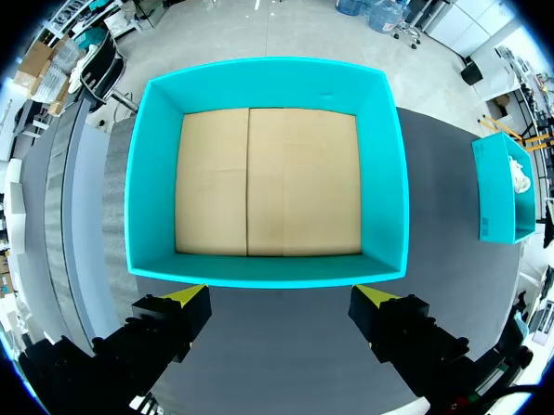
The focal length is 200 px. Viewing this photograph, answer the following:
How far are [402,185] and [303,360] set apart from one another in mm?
399

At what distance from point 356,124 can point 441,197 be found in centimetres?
26.7

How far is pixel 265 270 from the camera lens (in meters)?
0.25

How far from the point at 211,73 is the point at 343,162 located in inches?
10.85

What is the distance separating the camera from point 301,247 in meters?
0.34

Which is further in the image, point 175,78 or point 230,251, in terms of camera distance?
point 230,251

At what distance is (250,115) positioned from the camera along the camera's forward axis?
0.35 metres

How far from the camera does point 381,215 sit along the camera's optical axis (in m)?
0.27

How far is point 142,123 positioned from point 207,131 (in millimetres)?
142

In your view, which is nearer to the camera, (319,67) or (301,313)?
(319,67)

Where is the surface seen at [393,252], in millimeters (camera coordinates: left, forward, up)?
(-156, 226, -59)

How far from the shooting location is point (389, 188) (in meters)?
0.24

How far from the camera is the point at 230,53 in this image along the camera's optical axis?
940mm

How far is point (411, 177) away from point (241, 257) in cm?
38.1

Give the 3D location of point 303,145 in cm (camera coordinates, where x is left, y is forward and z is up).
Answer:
(-4.8, 34.8, 11.5)

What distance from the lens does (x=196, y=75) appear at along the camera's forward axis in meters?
0.23

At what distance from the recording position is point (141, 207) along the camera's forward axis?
0.795ft

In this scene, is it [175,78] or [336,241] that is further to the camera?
[336,241]

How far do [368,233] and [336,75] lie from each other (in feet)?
0.87

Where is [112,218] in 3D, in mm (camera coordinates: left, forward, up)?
(401, 355, -23)

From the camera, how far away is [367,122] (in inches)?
11.72
